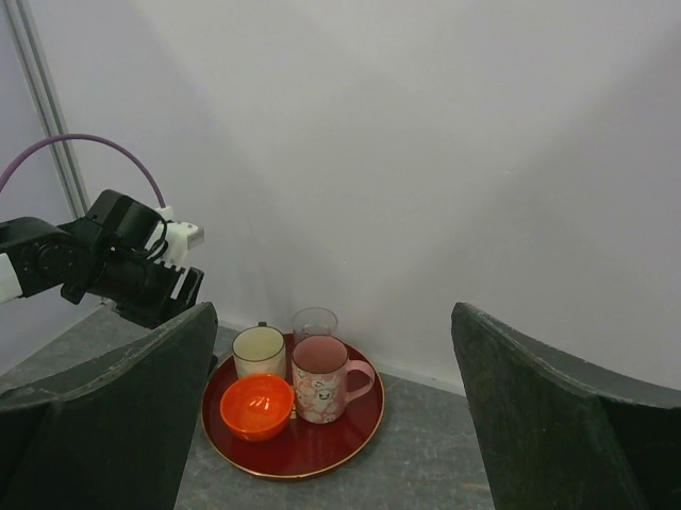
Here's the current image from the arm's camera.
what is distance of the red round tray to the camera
623 mm
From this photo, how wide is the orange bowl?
108 mm
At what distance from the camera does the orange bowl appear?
657 mm
